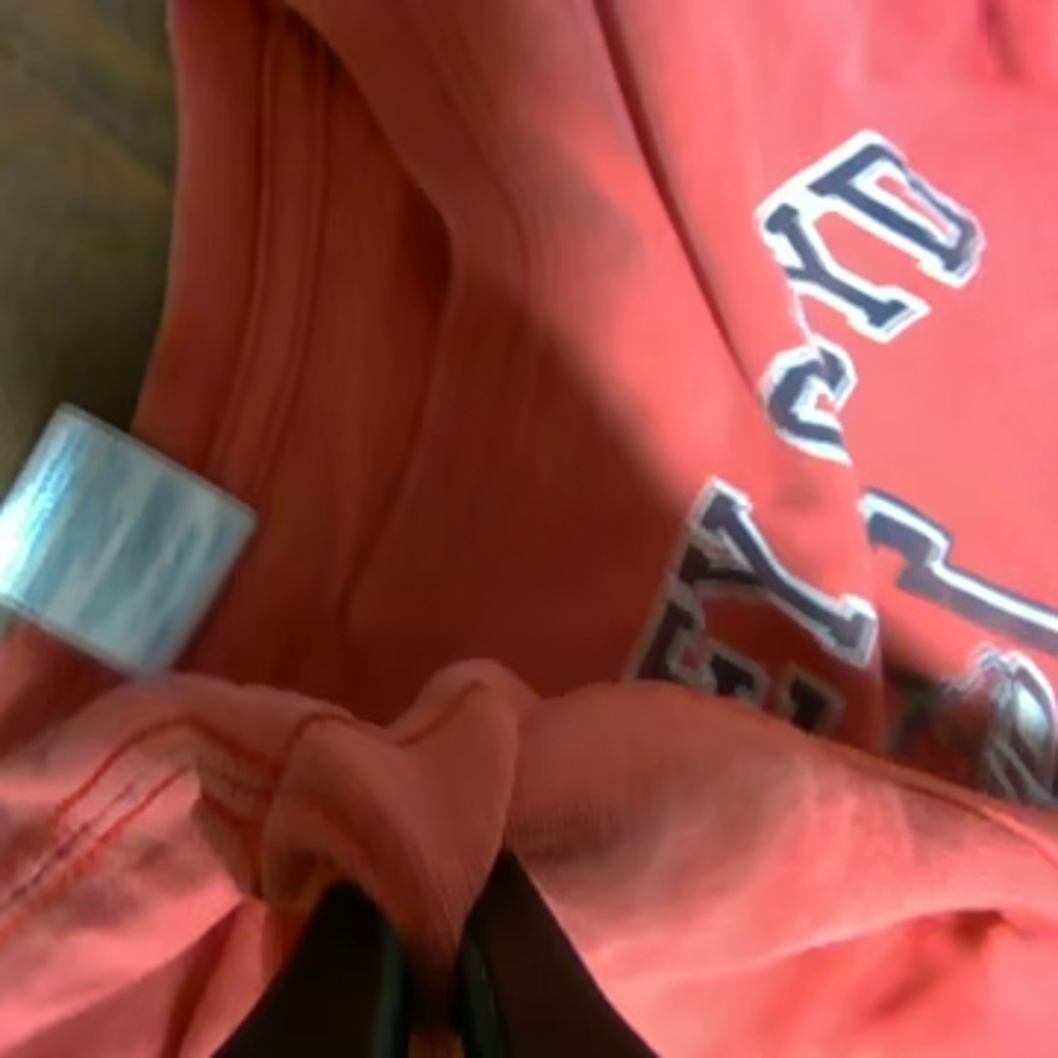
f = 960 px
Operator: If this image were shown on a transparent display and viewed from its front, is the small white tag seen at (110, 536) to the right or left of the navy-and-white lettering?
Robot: Left
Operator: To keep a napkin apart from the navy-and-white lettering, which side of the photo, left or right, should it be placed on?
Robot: Left
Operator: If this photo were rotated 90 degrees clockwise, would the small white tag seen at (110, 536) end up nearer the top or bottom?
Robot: Top
